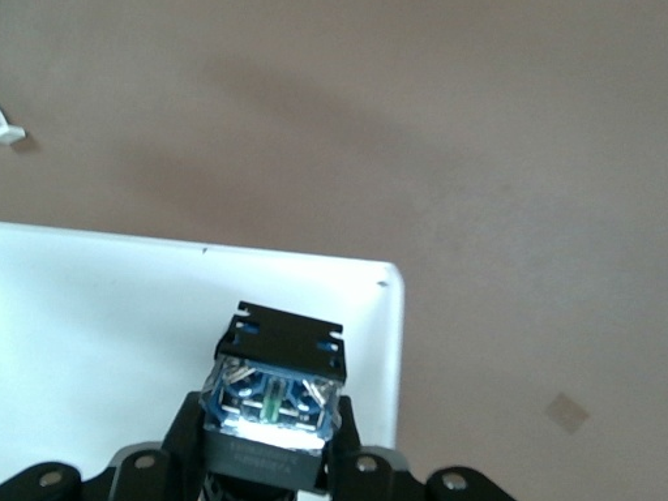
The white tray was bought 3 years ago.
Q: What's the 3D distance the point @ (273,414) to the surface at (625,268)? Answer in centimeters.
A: 41.0
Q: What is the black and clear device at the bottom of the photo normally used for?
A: Gripping and picking up objects
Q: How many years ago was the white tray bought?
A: The white tray was bought 3 years ago.
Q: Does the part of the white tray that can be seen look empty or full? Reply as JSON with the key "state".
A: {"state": "empty"}
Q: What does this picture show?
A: A black and clear gripper with a bright light inside is held over a white tray on a plain brownish surface, with a small white object at the left edge.
